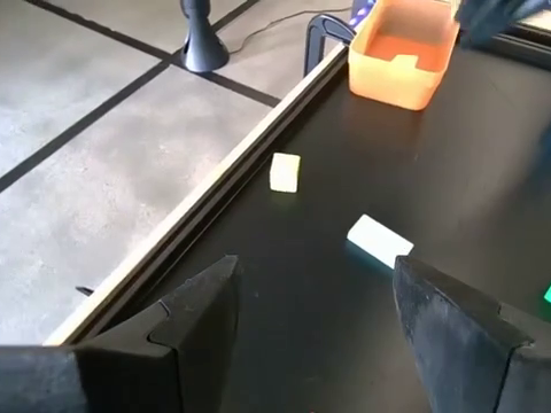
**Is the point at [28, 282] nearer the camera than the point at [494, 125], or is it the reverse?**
The point at [494, 125]

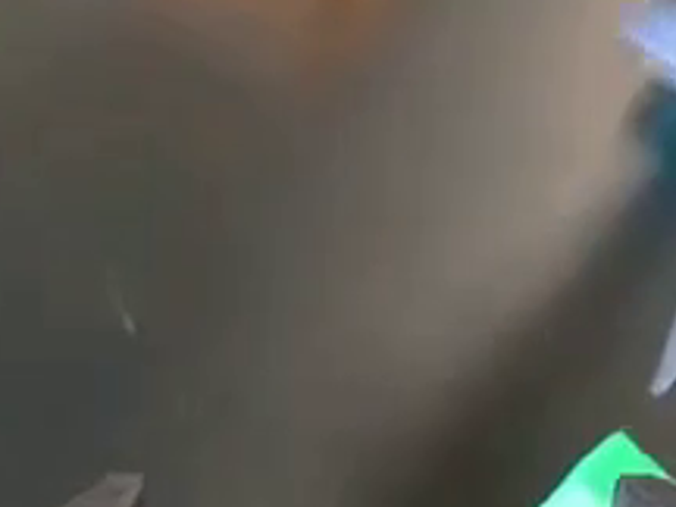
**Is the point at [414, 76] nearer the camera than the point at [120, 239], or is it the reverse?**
The point at [120, 239]

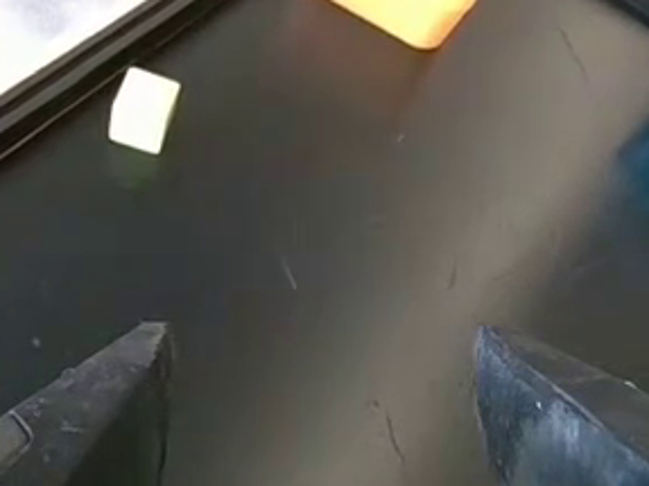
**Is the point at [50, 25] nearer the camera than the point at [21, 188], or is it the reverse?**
The point at [21, 188]

